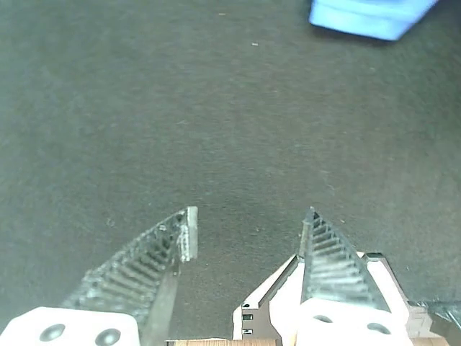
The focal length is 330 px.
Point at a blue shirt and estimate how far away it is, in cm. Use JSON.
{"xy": [367, 15], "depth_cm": 19.3}
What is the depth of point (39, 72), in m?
0.220
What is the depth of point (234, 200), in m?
0.249
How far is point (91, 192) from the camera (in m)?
0.250
